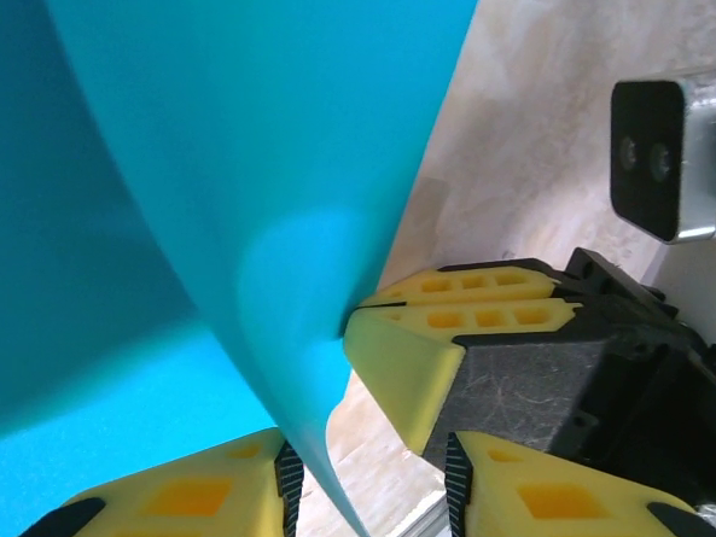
how much to move the arm left or right and up or down so it lines up with the teal paper at <265, 112>
A: 21mm to the left; 61mm up
B: 21mm to the right; 61mm up
C: 21mm to the left; 61mm down
D: 21mm to the right; 61mm down
=> A
What is the depth gap between the gripper fingertips and the teal paper at <265, 112>, along the approach direction only?
A: 23mm
B: 88mm
C: 45mm
=> A
